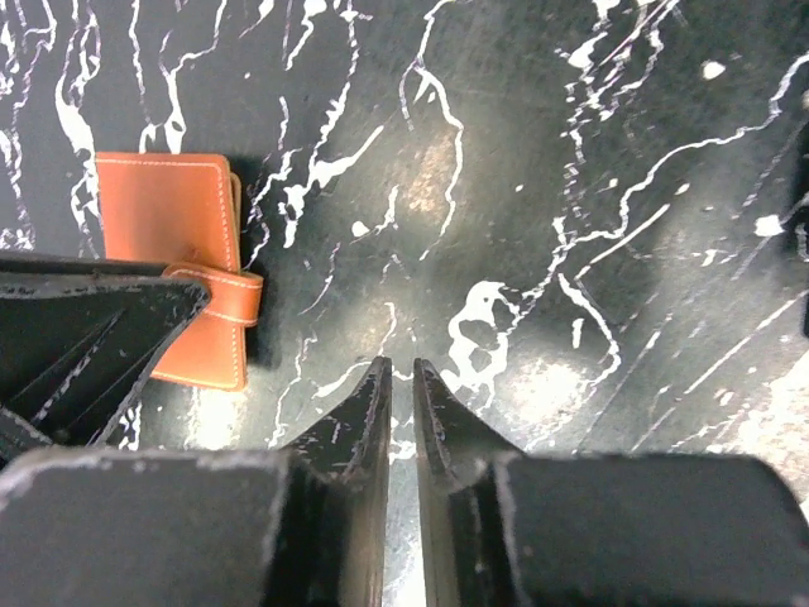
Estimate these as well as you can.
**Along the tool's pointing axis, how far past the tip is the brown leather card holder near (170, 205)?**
87 mm

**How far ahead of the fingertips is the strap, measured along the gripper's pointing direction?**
61 mm

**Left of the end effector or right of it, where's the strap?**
left

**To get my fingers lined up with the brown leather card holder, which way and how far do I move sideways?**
left by 99 mm

